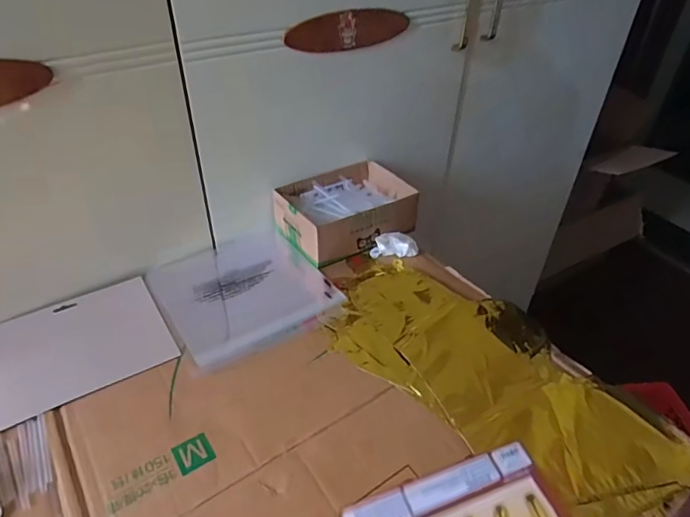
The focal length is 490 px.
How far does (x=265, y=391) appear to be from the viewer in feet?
1.718

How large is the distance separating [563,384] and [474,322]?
0.389 feet

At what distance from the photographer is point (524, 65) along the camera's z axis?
1.343 m

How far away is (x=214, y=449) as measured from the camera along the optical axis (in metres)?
0.472

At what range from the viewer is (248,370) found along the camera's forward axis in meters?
0.543

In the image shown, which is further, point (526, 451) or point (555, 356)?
point (555, 356)

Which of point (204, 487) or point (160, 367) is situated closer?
point (204, 487)

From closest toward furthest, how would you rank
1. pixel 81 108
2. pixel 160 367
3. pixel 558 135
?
pixel 160 367 → pixel 81 108 → pixel 558 135

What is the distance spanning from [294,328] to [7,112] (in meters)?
0.433

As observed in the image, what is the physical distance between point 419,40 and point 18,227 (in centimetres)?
63.4

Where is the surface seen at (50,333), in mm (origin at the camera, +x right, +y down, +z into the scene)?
(-361, 92, 601)

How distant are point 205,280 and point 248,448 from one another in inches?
12.95

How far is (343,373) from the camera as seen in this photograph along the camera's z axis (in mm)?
549

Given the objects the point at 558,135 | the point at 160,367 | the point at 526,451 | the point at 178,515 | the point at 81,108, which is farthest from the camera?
the point at 558,135

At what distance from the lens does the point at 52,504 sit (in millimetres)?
431

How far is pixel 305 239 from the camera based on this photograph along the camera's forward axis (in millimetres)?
689

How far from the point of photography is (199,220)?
0.728m

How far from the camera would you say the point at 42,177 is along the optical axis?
0.625 meters

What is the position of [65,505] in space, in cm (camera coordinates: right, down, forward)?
(-24.5, 21.8, 43.1)

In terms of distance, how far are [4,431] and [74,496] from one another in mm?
114

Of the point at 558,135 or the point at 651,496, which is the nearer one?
the point at 651,496

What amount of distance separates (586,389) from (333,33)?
539mm

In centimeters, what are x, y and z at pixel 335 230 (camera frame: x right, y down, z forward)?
(-1.3, -3.8, 67.1)
